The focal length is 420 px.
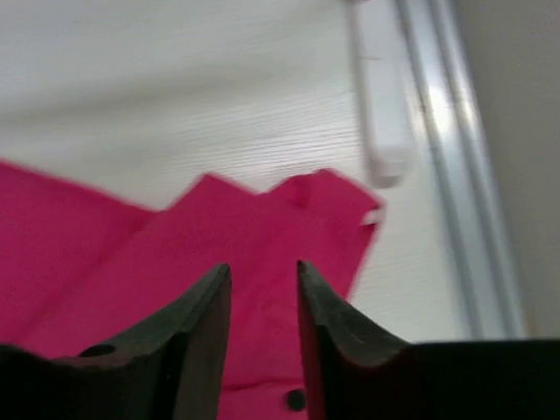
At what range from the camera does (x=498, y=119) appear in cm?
36.2

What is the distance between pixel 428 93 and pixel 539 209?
132 millimetres

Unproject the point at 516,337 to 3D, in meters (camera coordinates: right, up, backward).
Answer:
(0.197, -0.107, -0.343)

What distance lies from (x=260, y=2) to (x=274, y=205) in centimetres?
17.8

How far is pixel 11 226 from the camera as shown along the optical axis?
12.70 inches

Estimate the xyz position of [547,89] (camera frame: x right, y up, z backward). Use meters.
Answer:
(0.201, 0.090, -0.311)

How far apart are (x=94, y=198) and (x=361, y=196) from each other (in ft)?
0.680

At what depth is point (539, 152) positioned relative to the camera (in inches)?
12.92

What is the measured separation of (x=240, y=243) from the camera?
0.309 metres

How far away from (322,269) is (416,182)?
11.0cm

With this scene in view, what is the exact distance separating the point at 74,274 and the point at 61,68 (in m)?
0.168

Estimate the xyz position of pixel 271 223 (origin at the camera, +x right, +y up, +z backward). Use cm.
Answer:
(-0.6, -1.0, -30.8)

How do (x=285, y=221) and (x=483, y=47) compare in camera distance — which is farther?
(x=483, y=47)

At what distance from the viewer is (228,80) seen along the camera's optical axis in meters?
0.344

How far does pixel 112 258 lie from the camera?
0.311m

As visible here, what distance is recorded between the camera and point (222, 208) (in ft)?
1.015

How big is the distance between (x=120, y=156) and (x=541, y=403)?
0.343 meters

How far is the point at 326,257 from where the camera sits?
317mm

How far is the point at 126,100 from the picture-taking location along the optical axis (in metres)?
0.338
